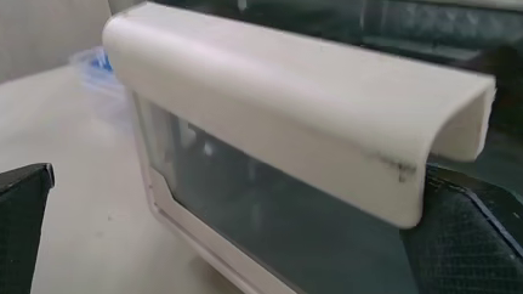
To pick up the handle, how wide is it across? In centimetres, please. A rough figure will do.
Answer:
4 centimeters
